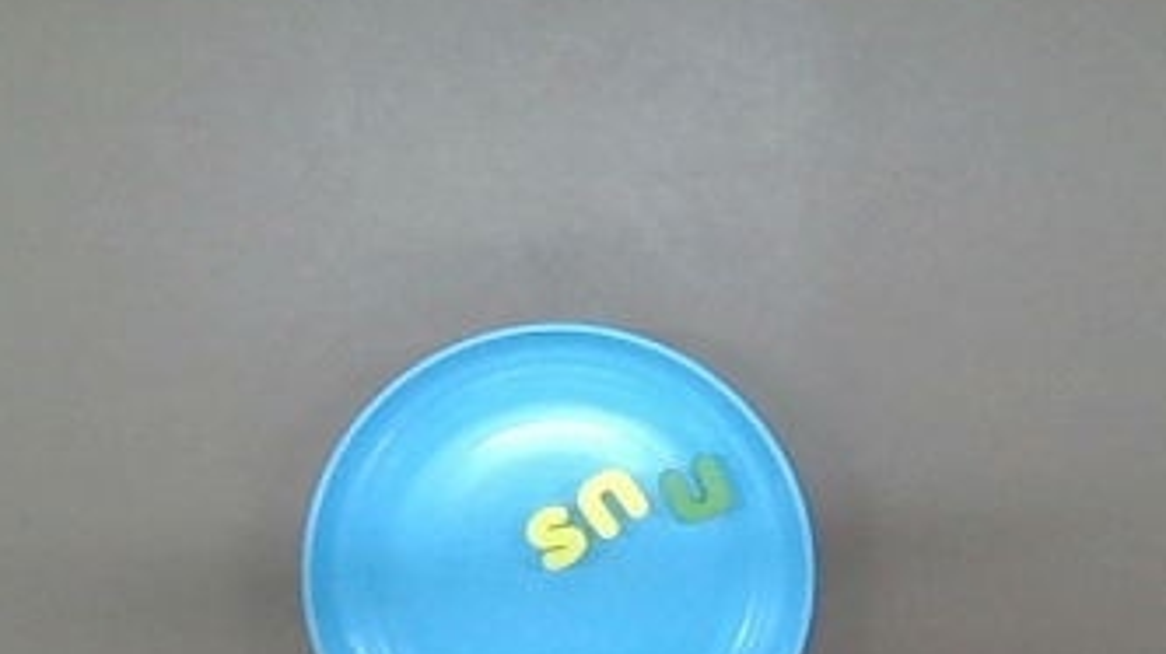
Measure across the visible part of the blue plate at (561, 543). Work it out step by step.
Physical size: about 19.6 cm
Edges: (306, 575), (814, 575)
Size in the image = 814 - 306 = 508 px
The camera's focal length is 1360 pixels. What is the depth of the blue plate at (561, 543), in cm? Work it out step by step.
Depth = focal length * physical size / size in the image = 1360 * 19.6 / 508 = 52.5 cm
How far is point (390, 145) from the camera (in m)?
0.523
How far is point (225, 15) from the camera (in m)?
0.516
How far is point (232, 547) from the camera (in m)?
0.547
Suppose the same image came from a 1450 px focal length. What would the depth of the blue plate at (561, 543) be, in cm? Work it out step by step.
Depth = focal length * physical size / size in the image = 1450 * 19.6 / 508 = 55.9 cm
